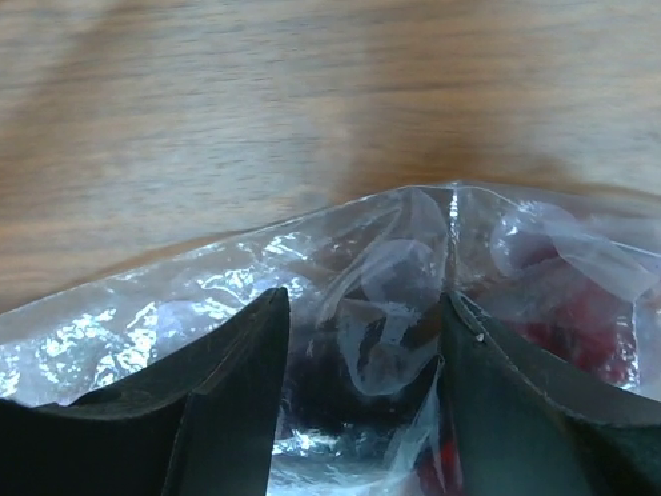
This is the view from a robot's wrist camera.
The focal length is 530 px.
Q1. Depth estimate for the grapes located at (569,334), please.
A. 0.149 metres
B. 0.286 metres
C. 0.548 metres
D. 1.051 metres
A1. A

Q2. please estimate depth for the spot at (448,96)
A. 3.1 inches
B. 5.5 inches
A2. B

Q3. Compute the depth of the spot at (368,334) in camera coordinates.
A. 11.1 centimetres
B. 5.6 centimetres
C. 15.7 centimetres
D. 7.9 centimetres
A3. C

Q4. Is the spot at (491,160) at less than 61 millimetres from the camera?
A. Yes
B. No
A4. B

